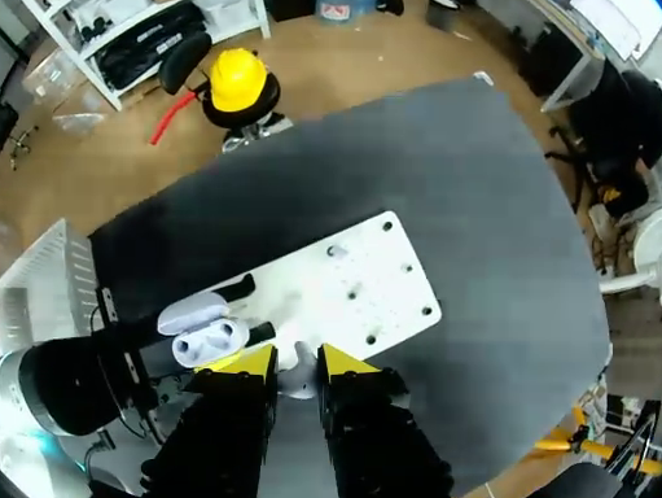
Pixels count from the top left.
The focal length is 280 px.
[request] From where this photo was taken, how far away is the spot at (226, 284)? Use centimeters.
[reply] 34.0
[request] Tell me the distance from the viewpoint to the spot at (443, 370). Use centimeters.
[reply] 32.4
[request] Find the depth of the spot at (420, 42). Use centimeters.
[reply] 144.1
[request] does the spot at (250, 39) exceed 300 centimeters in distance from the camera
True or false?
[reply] false
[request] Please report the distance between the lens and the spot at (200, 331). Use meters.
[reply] 0.152
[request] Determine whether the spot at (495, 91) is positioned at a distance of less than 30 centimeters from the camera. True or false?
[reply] false
